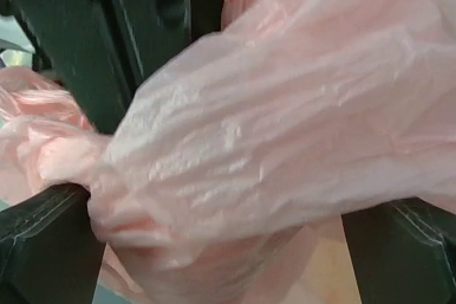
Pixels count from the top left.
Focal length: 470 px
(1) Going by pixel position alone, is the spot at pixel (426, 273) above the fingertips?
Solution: No
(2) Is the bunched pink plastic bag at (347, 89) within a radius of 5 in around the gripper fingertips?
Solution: Yes
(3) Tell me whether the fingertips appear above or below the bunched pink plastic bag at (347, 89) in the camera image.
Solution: Below
